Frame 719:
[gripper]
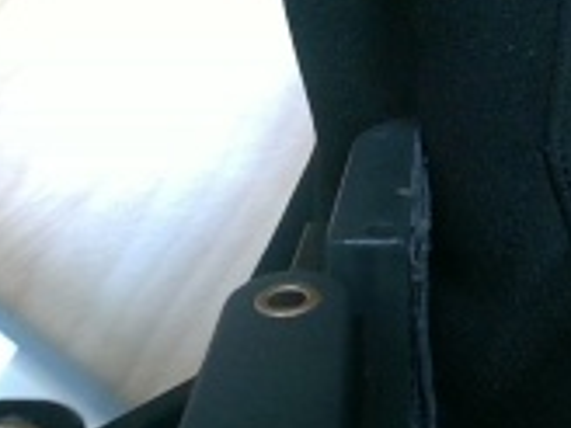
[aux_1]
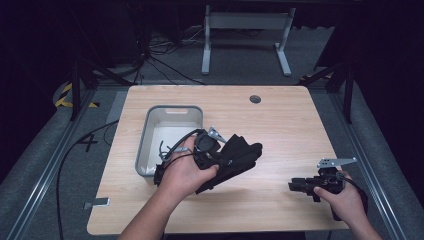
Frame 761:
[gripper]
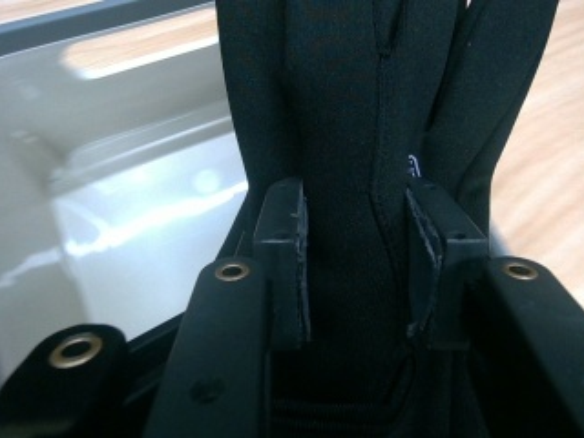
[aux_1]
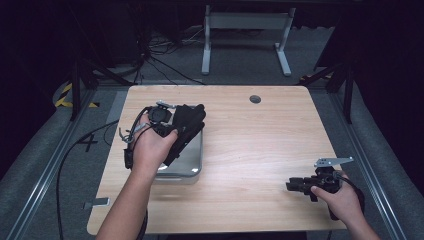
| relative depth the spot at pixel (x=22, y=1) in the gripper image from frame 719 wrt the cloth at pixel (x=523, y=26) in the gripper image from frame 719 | 0.206 m. |
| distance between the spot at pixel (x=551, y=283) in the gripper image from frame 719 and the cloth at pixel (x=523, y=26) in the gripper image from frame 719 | 0.032 m. |
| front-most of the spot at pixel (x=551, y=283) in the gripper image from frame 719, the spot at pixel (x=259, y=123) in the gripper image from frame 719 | The spot at pixel (x=551, y=283) in the gripper image from frame 719. |
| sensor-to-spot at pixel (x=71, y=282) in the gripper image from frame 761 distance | 0.229 m. |
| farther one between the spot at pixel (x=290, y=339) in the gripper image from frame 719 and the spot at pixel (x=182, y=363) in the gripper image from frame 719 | The spot at pixel (x=182, y=363) in the gripper image from frame 719. |
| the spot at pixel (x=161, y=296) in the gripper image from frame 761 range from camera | 0.231 m. |
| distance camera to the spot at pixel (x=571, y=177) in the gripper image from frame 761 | 0.275 m. |
